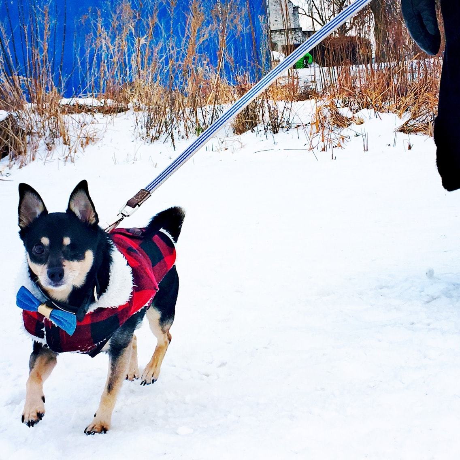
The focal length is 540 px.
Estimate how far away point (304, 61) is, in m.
6.633
